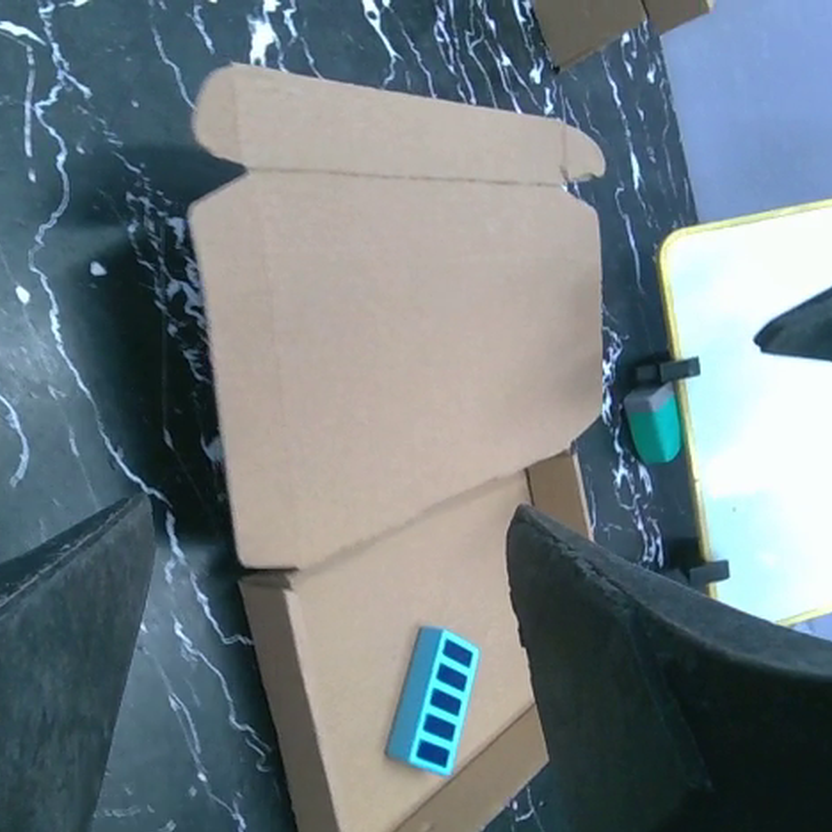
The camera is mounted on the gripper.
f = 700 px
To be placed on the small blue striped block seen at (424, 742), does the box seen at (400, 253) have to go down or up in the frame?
down
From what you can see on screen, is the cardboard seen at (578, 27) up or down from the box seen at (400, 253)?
up
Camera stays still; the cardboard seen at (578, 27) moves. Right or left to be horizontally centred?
left
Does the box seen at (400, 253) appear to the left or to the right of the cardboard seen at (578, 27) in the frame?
left
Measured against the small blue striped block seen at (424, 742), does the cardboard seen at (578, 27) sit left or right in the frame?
right
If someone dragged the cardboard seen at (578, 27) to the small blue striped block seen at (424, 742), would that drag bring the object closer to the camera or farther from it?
closer
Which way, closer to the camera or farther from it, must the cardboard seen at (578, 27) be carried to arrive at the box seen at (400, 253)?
closer
